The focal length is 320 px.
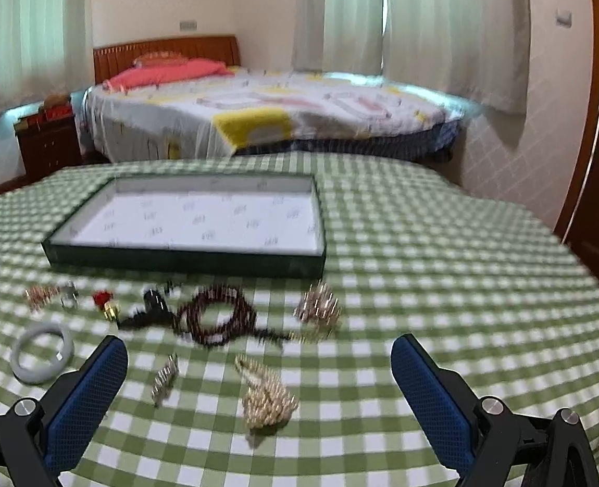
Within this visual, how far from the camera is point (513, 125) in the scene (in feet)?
4.39

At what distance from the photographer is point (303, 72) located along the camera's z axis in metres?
2.15

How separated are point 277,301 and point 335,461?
15.7 centimetres

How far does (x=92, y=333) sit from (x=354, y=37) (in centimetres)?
210.2

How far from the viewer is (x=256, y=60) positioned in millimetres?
2566

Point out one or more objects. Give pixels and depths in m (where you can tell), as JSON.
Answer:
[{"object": "green-and-white checked cloth", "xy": [364, 434], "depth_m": 0.186}, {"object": "slim silver pendant", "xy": [165, 378], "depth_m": 0.210}, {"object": "shallow dark-green tray", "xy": [187, 267], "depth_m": 0.309}, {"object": "dark brown bead bracelet", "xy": [216, 317]}, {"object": "pale gold brooch", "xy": [319, 312], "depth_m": 0.269}]

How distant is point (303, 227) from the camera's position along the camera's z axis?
406mm

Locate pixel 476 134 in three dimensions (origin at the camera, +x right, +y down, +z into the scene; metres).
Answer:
(0.997, -0.596, 1.517)

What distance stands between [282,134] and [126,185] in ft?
1.50

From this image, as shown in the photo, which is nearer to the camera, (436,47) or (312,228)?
(312,228)

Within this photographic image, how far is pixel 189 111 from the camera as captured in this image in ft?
2.49

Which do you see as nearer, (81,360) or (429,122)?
(81,360)

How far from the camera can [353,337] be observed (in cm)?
26.2

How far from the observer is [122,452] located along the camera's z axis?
0.15m

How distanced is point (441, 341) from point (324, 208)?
257mm

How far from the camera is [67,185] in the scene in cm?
52.2

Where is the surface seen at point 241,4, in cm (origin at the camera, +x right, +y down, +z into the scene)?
(-46.7, -225.5, 237.8)

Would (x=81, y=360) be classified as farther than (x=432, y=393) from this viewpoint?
Yes
